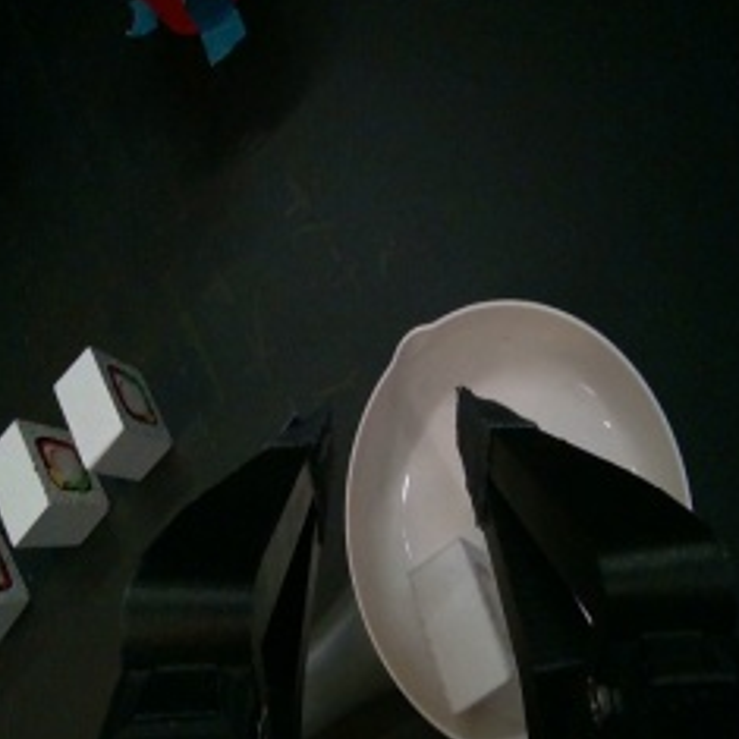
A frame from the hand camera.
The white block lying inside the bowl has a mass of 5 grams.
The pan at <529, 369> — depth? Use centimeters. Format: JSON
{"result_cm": 19.3}

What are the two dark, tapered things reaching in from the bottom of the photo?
Gripper fingers

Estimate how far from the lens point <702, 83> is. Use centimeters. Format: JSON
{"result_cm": 21.5}

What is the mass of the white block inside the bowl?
5 grams

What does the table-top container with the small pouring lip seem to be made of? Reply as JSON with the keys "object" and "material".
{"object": "container with pouring lip", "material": "plastic or glazed ceramic"}

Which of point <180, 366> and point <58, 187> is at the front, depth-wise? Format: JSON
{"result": "point <180, 366>"}

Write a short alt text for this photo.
Robot gripper over a pale bowl, with white blocks nearby

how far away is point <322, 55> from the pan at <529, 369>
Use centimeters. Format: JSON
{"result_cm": 17.1}

